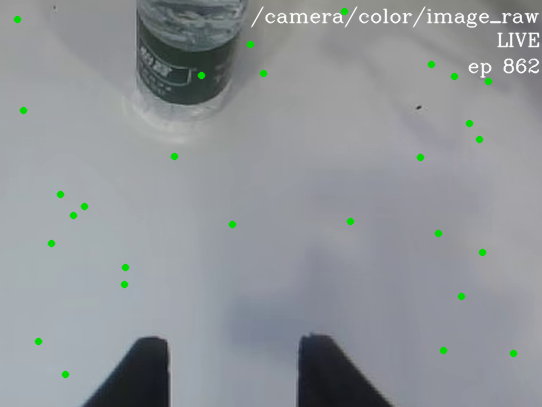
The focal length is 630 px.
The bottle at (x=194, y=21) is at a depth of 12.1 inches.
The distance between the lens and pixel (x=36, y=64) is 15.4 inches.
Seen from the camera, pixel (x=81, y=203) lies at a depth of 14.4 inches.
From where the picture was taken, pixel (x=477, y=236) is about 16.3 inches away.
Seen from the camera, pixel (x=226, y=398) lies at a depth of 13.5 inches.
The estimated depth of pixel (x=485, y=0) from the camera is 19.3 inches.
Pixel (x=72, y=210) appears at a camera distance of 14.2 inches.
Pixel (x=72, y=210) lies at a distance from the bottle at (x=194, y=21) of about 5.3 inches.
